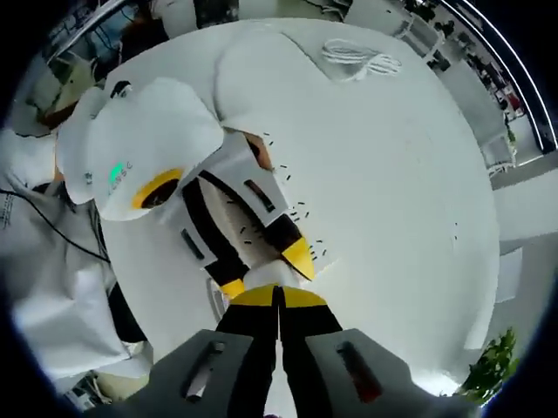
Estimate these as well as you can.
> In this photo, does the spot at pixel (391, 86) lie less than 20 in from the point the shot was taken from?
Yes.
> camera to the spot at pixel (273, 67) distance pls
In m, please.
Around 0.253 m.
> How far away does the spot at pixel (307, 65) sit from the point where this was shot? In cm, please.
Around 26.6 cm.
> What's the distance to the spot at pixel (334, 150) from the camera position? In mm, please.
Around 240 mm.
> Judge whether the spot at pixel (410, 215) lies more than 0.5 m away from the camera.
No.
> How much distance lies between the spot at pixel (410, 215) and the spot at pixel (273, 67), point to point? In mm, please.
Around 342 mm.
